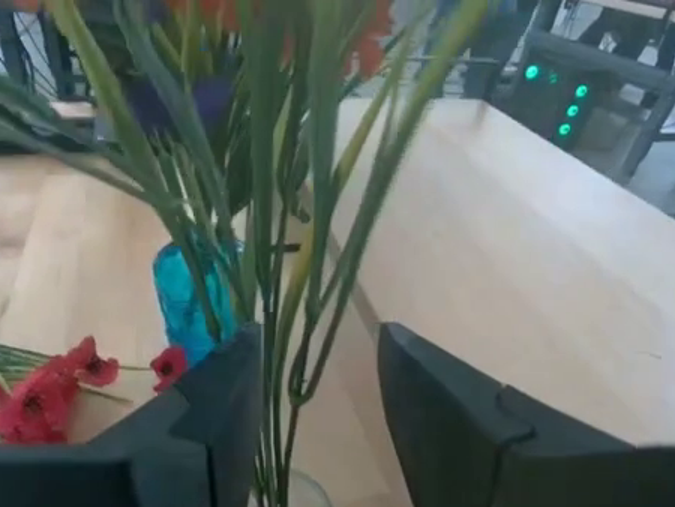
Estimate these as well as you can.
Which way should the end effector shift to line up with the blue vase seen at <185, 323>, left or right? left
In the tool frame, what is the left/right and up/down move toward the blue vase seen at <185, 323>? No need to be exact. 0.07 m left / 0.09 m down
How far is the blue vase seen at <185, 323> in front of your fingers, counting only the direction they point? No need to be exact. around 0.19 m
